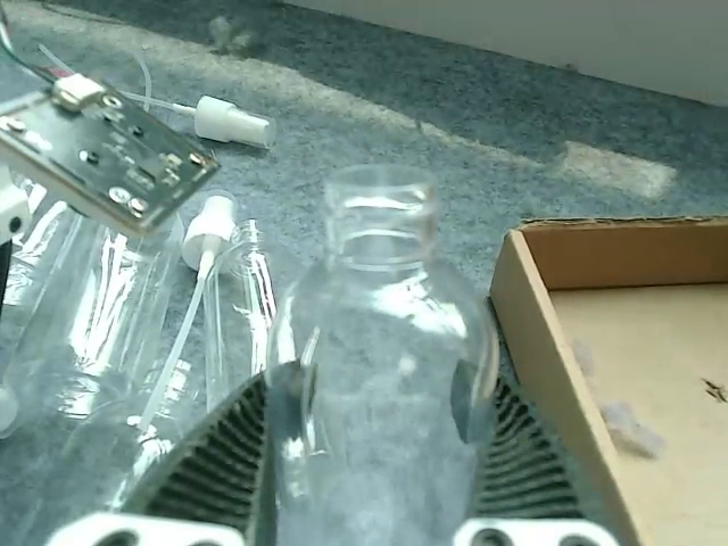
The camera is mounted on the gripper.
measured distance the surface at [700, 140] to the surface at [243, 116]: 29cm
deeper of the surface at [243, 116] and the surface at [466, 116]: the surface at [466, 116]
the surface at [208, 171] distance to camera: 15cm
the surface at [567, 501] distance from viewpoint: 8cm
